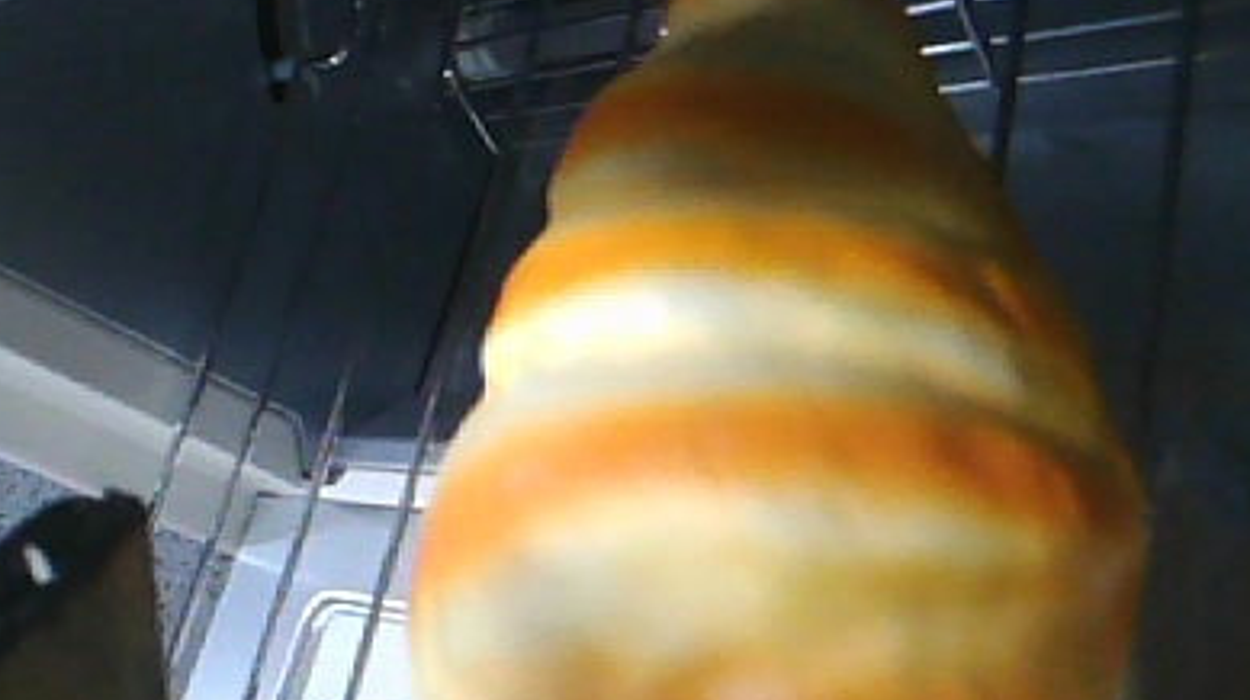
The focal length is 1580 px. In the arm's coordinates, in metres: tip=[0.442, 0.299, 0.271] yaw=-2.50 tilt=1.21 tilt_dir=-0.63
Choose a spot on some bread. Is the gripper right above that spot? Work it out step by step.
Bread: at (779, 592)
Spot straight below the gripper: (647, 602)
Offset right in the image ≈ 0.008 m
Offset up in the image ≈ 0.000 m
Image right, in the arm's axes = (cos(yaw), sin(yaw)) = (cos(-2.50), sin(-2.50)) = (-0.801, -0.598)
Image up, in the arm's axes = (-sin(yaw), cos(yaw)) = (0.598, -0.801)
Move = offset right * image right + offset up * image up = 0.008 * (-0.801, -0.598) + 0.000 * (0.598, -0.801) = (-0.006, -0.005) m
Target = tip + move = (0.442, 0.299) + (-0.006, -0.005) = (0.436, 0.294) m
Length of the move = sqrt((-0.006)^2 + (-0.005)^2) = 0.008 m
Lined up (within 0.02 m)? 0.008 < 0.02, so yes
